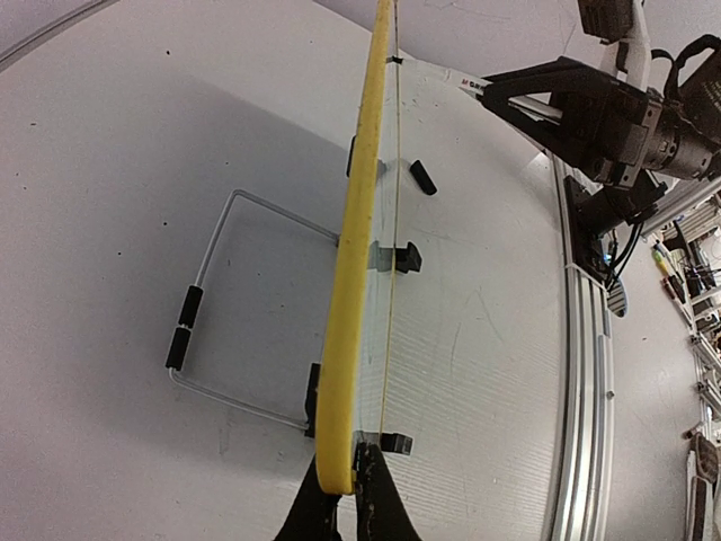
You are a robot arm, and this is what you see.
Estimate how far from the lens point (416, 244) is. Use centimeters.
Point (416, 244) sits about 36.5 centimeters away.

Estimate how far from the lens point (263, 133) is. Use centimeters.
Point (263, 133) sits about 34.4 centimeters away.

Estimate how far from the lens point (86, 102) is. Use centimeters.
Point (86, 102) sits about 27.4 centimeters away.

